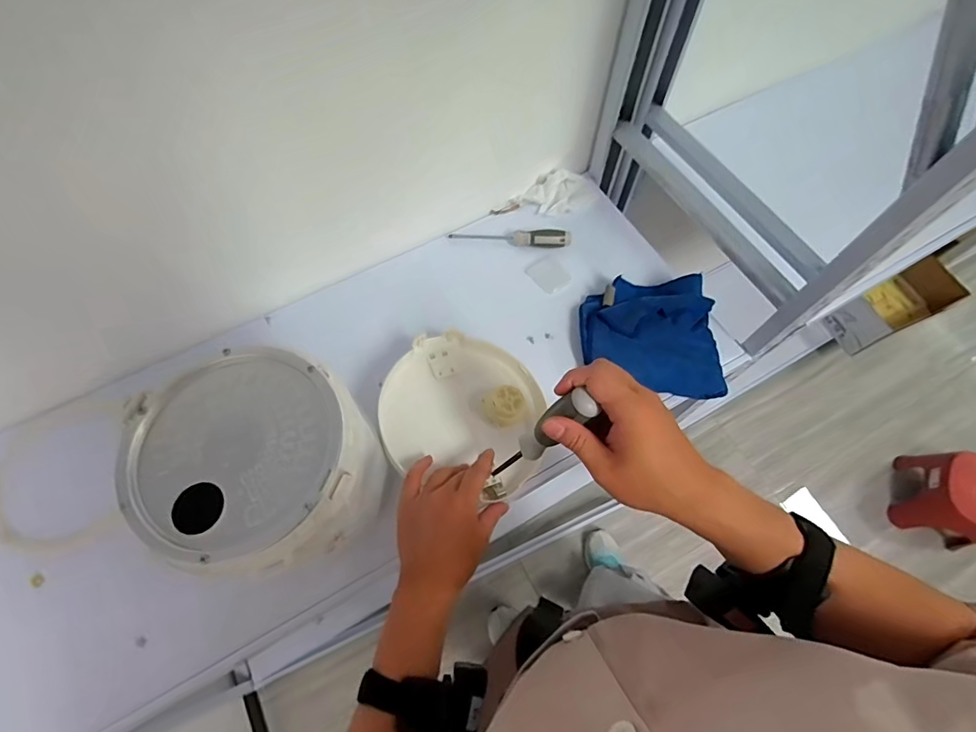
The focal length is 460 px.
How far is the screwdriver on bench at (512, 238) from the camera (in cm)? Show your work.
Edges: (448, 238), (571, 238)
True size ≈ 19.2 cm
Size in pixels = 571 - 448 = 123 px
Depth = focal length * true size / size in pixels = 460 * 19.2 / 123 = 71.8 cm
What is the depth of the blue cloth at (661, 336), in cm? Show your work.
Edges: (579, 341), (716, 341)
True size ≈ 18.6 cm
Size in pixels = 716 - 579 = 137 px
Depth = focal length * true size / size in pixels = 460 * 18.6 / 137 = 62.5 cm
